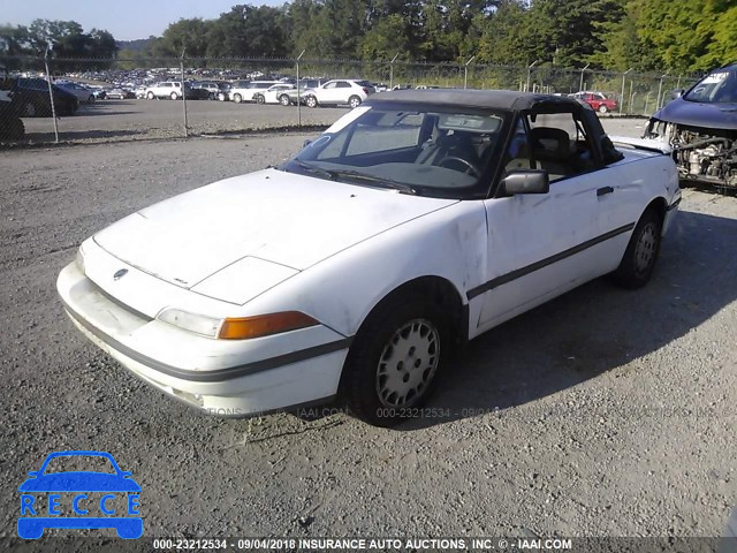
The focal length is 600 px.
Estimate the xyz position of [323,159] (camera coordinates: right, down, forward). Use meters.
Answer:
(-0.30, -0.78, 4.04)

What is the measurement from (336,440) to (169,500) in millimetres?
826

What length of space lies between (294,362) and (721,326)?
11.4 feet

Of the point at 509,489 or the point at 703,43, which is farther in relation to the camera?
the point at 703,43

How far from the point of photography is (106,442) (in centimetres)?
288

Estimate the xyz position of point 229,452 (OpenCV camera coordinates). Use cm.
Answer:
(-66, 84, 288)

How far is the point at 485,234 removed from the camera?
3238 mm

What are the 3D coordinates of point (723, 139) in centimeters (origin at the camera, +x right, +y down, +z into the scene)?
(462, -177, 784)

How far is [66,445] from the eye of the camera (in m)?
2.84

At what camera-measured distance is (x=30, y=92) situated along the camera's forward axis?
19047 mm

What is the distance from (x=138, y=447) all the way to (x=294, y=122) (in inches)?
784

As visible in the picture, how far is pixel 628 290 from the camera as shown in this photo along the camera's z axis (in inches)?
196

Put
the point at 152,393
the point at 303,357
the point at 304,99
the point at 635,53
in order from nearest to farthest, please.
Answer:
1. the point at 303,357
2. the point at 152,393
3. the point at 304,99
4. the point at 635,53

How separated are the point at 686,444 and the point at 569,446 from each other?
600 mm

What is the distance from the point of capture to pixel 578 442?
9.87 ft

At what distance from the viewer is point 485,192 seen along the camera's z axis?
333 centimetres

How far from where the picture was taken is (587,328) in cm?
431

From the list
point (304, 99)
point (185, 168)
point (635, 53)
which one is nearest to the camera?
point (185, 168)

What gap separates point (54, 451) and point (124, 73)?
217 feet

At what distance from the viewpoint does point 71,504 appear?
2.52 meters

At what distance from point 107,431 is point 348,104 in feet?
98.8

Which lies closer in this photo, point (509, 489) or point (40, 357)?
point (509, 489)

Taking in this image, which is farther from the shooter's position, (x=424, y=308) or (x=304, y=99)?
(x=304, y=99)
